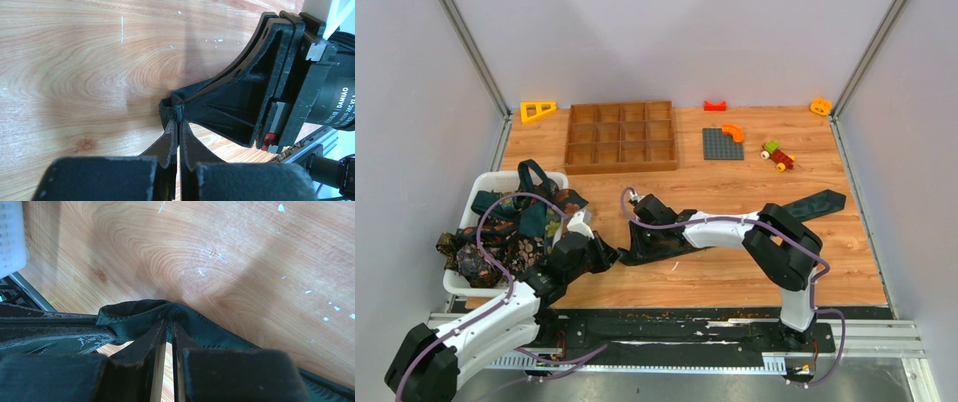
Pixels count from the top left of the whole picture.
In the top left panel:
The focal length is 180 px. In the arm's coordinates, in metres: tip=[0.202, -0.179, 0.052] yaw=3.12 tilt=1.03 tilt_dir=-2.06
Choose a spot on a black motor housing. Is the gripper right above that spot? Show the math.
Black motor housing: at (334, 96)
Going straight down, the gripper lands at: (152, 118)
Offset right in the picture ≈ 0.062 m
Offset up in the picture ≈ 0.022 m
Picture right, in the arm's axes = (cos(yaw), sin(yaw)) = (cos(3.12), sin(3.12)) = (-1.000, 0.022)
Picture up, in the arm's axes = (-sin(yaw), cos(yaw)) = (-0.022, -1.000)
Move = offset right × picture right + offset up × picture up = 0.062 × (-1.000, 0.022) + 0.022 × (-0.022, -1.000) = (-0.062, -0.021) m
Goal = tip + move = (0.202, -0.179) + (-0.062, -0.021) = (0.140, -0.200) m
Distance to move = √((-0.062)² + (-0.021)²) = 0.065 m
Lined up (within 0.02 m)? 0.065 ≥ 0.02, so no
